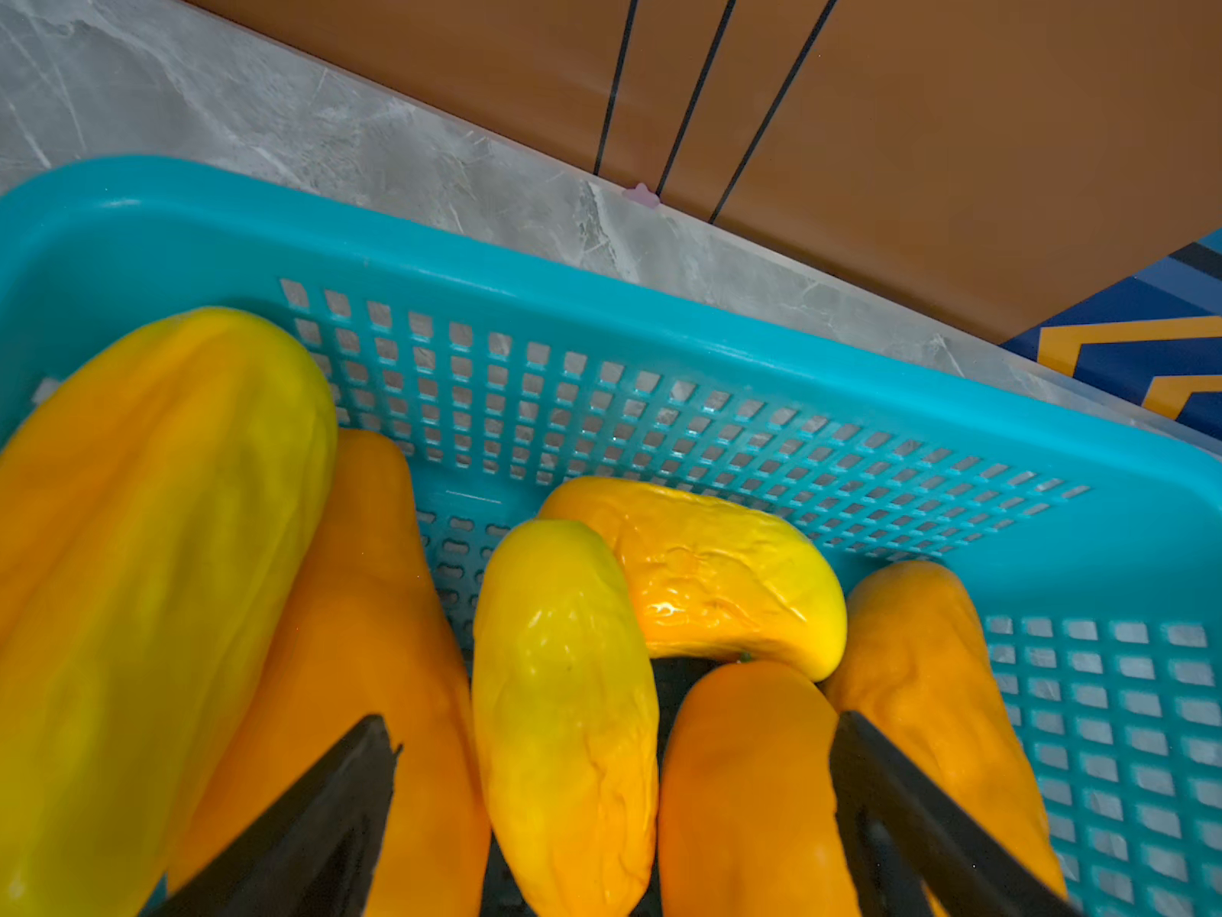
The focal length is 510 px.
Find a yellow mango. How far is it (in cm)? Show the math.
Pixel: (562, 663)
Edge pixels: (473, 719), (657, 719)
Size in pixels = 657 - 473 = 184 px
True size ≈ 4.6 cm
Depth = focal length · true size / size in pixels = 510 · 4.6 / 184 = 12.8 cm
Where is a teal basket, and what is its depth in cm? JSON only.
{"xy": [536, 374], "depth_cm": 14.8}
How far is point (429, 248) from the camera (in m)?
0.124
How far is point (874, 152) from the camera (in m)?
0.243
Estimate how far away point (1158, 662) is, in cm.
16.8
